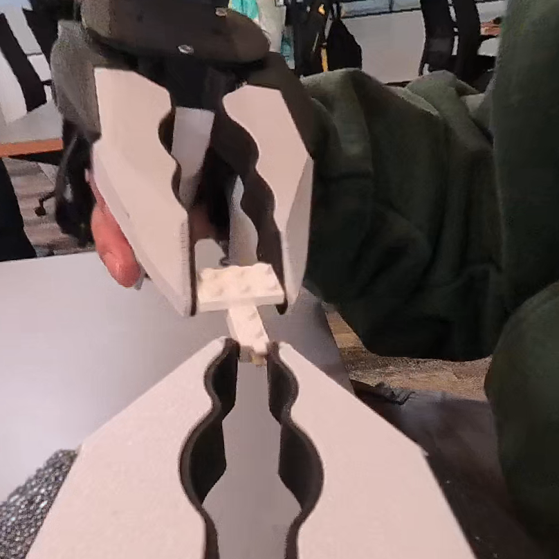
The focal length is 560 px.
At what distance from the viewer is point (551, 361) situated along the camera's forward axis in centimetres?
24.5

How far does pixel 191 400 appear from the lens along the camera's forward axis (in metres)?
0.10

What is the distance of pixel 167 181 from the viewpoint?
0.17 meters

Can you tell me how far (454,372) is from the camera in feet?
4.28

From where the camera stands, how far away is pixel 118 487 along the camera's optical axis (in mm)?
81

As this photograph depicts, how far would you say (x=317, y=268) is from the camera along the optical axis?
347mm

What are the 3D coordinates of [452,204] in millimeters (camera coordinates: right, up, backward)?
(97, 37, -340)

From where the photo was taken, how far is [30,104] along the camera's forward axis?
3205 millimetres

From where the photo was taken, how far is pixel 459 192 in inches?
13.35

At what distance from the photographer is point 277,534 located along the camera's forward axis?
0.761 ft
